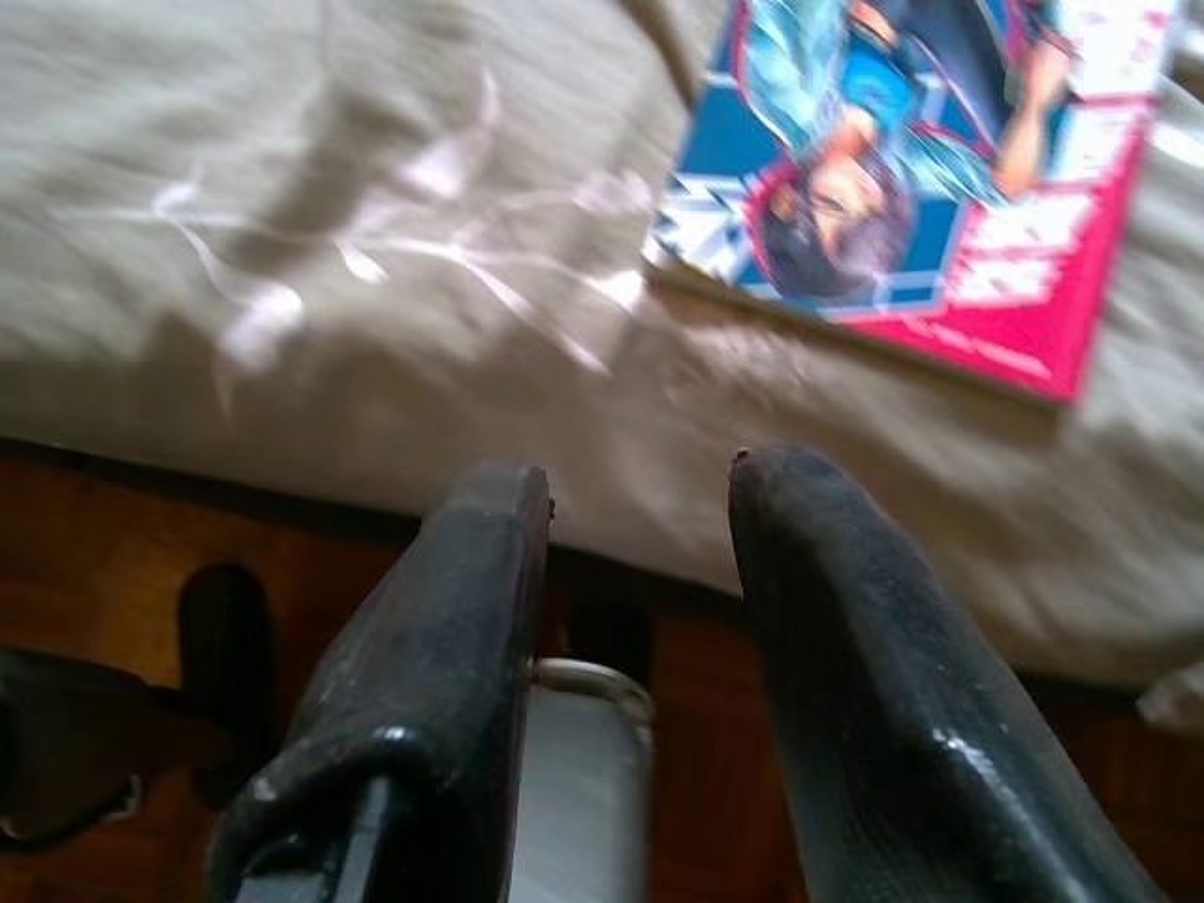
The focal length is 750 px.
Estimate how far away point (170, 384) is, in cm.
26.1
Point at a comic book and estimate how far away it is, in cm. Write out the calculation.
Pixel: (922, 170)
Edge pixels: (703, 78), (1127, 204)
Span in pixels = √((1127 − 703)² + (204 − 78)²) = 442 px
Actual span ≈ 15.0 cm
Distance from the camera = focal length × actual span / span in pixels = 750 × 15.0 / 442 = 25.5 cm
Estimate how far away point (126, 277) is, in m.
0.249
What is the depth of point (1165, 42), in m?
0.259
